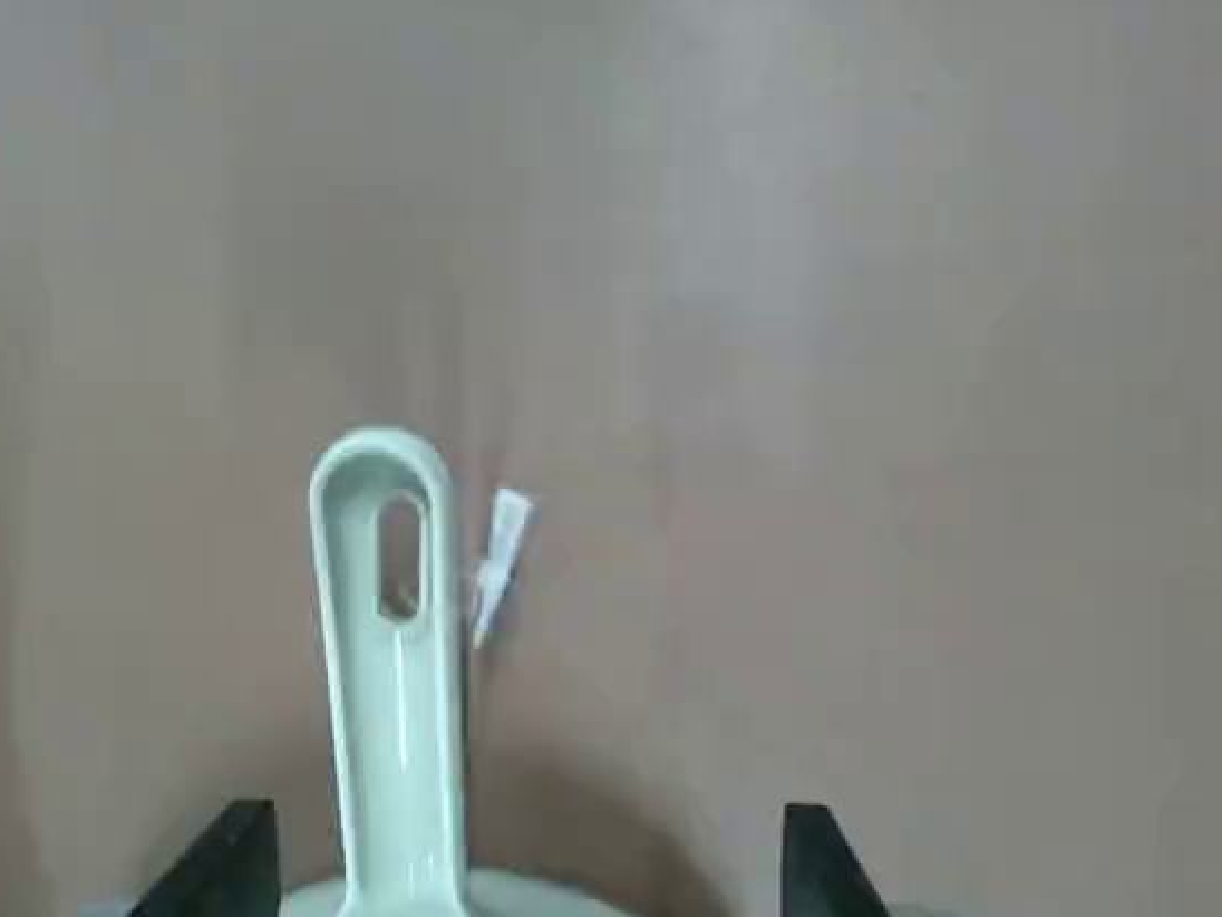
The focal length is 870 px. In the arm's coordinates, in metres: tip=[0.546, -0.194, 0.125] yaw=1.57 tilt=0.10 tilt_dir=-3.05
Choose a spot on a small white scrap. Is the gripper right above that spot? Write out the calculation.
Small white scrap: at (500, 556)
Spot straight below the gripper: (566, 683)
Offset right in the picture ≈ -0.021 m
Offset up in the picture ≈ 0.042 m
Picture right, in the arm's axes = (cos(yaw), sin(yaw)) = (cos(1.57), sin(1.57)) = (0.001, 1.000)
Picture up, in the arm's axes = (-sin(yaw), cos(yaw)) = (-1.000, 0.001)
Move = offset right × picture right + offset up × picture up = -0.021 × (0.001, 1.000) + 0.042 × (-1.000, 0.001) = (-0.042, -0.021) m
Goal = tip + move = (0.546, -0.194) + (-0.042, -0.021) = (0.504, -0.215) m
Length of the move = √((-0.042)² + (-0.021)²) = 0.047 m
Lined up (within 0.02 m)? 0.047 ≥ 0.02, so no
